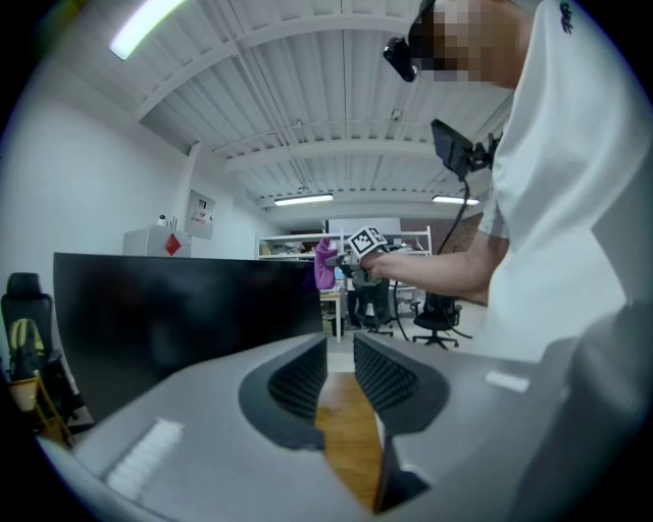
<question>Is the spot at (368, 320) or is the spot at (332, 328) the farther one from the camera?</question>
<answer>spot at (332, 328)</answer>
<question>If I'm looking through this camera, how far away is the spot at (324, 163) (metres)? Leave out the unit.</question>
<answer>2.23</answer>
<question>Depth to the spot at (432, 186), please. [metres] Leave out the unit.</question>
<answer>2.70</answer>
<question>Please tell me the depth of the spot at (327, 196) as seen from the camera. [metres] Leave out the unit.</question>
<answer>2.50</answer>
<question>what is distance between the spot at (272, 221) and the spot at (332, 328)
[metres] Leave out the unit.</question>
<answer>2.83</answer>
